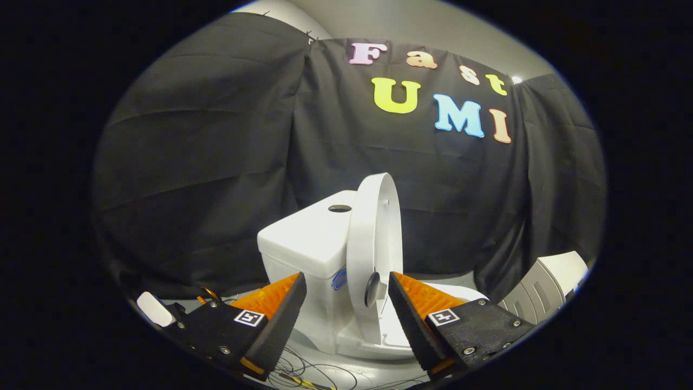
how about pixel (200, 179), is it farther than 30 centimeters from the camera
Yep.
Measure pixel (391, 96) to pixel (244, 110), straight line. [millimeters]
The distance is about 873 millimeters.
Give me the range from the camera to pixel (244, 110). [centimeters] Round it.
68 centimeters, roughly.
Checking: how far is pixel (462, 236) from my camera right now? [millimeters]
It's 980 millimeters away.
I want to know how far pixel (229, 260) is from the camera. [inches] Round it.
About 28 inches.
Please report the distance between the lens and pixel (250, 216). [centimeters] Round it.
Approximately 81 centimeters.
